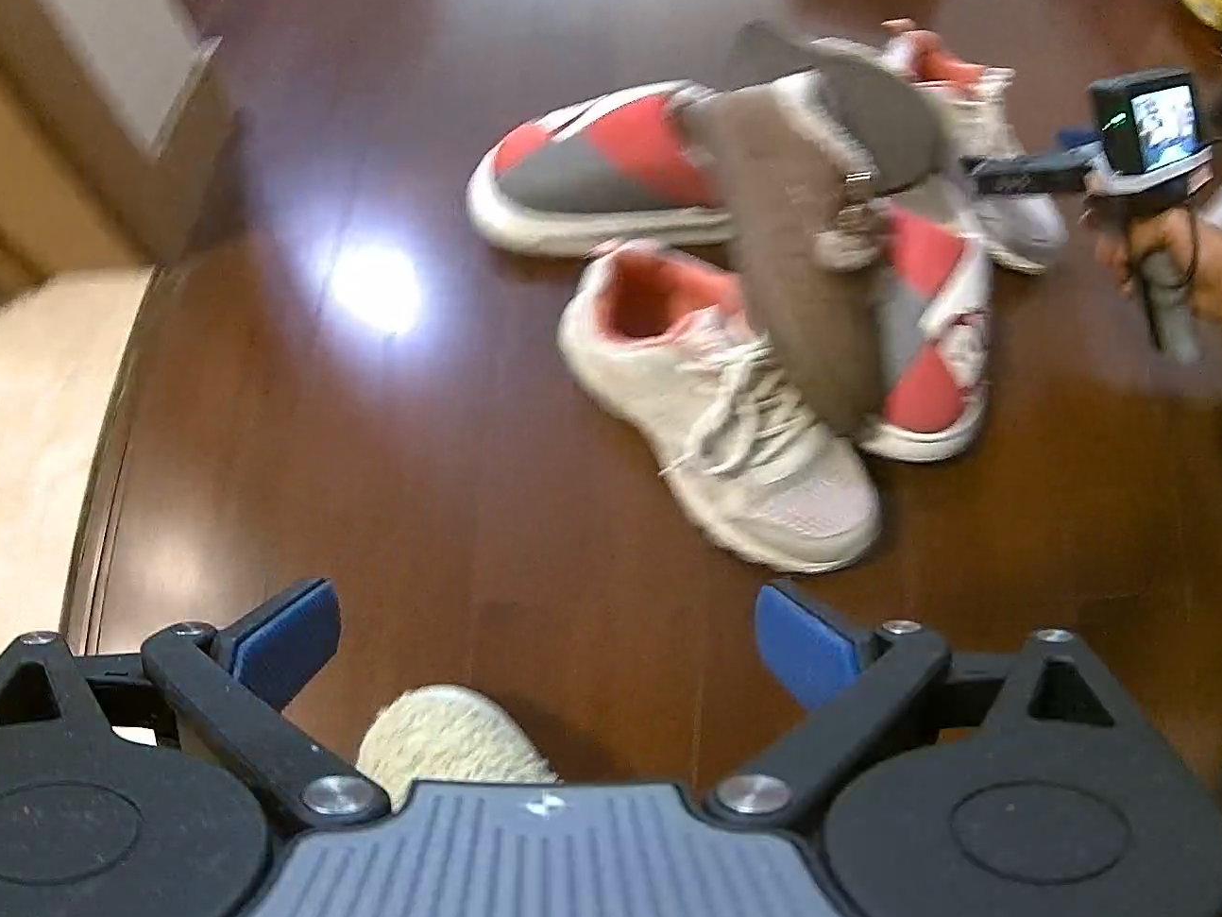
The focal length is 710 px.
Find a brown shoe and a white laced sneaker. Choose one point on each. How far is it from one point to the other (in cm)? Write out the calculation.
Brown shoe: pixel (793, 279), depth ≈ 36.2 cm
White laced sneaker: pixel (727, 430), depth ≈ 39.1 cm
Offset across the image ≈ 8.8 cm
Depth offset = 39.1 - 36.2 = 2.9 cm
Distance = √(offset across the image² + depth offset²) = √(8.8² + 2.9²) = 9.3 cm
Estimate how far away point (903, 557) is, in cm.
42.2
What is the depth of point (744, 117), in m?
0.39
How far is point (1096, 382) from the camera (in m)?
0.46
